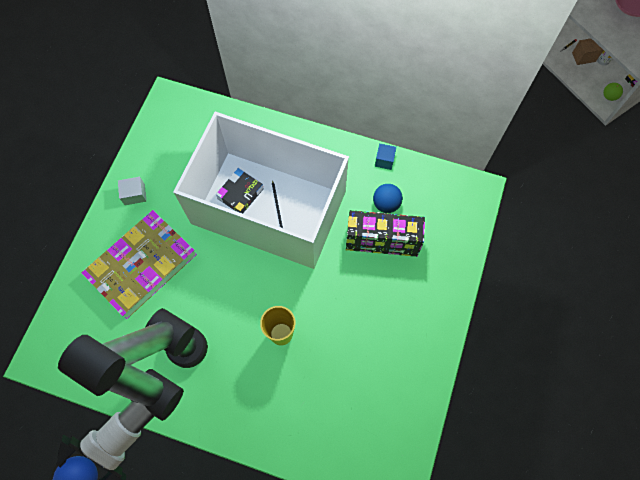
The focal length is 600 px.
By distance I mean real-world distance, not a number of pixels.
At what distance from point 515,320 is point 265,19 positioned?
1.264 metres

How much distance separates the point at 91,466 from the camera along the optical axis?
3.414 ft

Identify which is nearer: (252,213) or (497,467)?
(252,213)

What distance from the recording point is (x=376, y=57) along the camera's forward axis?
1642mm

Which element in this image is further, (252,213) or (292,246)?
(252,213)

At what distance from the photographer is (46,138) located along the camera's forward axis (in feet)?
7.502

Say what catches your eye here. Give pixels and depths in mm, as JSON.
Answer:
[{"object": "book", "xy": [139, 264], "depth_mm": 1284}, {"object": "cube", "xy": [385, 156], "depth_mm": 1361}]

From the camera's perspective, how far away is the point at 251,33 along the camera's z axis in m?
1.727

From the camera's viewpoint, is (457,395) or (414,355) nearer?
(414,355)

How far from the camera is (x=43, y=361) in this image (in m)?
1.242

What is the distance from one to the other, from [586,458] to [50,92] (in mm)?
2343

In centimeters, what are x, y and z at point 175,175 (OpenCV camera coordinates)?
(-33.8, -15.1, 139.2)

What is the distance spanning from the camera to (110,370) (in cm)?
84.9

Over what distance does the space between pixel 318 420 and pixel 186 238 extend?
1.612 ft

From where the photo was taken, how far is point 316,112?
2004 millimetres

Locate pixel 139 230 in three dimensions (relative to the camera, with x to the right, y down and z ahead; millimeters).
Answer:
(-398, -21, 1312)

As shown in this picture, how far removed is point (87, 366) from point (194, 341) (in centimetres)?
36.9

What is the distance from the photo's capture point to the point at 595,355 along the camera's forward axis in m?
1.988
